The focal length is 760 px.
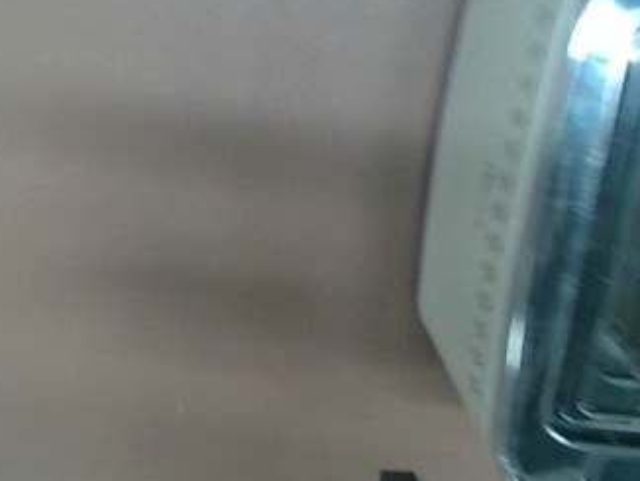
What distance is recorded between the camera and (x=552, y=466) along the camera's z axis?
32.3 cm

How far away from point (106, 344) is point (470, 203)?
0.257 metres

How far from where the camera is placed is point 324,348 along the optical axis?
505 mm

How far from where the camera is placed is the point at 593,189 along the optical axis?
11.56 inches

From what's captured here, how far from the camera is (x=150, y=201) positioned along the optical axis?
467 millimetres

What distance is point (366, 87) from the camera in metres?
0.457

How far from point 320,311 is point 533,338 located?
20.4 centimetres

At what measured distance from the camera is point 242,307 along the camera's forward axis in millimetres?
492

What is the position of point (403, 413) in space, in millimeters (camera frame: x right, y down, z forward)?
(53, 114, 522)

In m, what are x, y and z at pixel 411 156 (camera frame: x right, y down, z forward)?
(0.054, -0.051, 0.471)

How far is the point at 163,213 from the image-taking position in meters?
0.470

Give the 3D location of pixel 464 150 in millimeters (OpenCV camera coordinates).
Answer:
(72, -46, 397)

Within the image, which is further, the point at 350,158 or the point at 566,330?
the point at 350,158

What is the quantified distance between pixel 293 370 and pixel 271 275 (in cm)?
6.7

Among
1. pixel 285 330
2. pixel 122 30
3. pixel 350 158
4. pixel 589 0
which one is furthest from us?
pixel 285 330

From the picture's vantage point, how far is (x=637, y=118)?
11.29 inches

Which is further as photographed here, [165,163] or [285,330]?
[285,330]

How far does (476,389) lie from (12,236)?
11.73 inches

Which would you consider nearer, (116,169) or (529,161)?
(529,161)

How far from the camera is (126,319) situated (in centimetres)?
48.9

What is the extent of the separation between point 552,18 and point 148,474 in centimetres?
39.4

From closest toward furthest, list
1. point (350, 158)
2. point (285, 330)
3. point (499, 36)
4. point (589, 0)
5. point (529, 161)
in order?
point (589, 0) → point (529, 161) → point (499, 36) → point (350, 158) → point (285, 330)

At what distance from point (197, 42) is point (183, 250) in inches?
5.12
